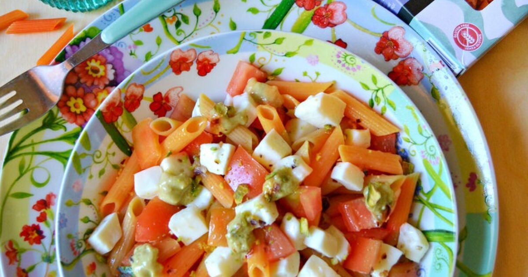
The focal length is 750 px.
Operator: What size is the white mozzarella cube at [321, 110] along its longest edge? Round it.
Robot: ~1 inch
Operator: Measure the diced tomato chunk at [243, 77] to the dollop of pesto at [378, 199], straight line. Round it.
Robot: ~4 inches
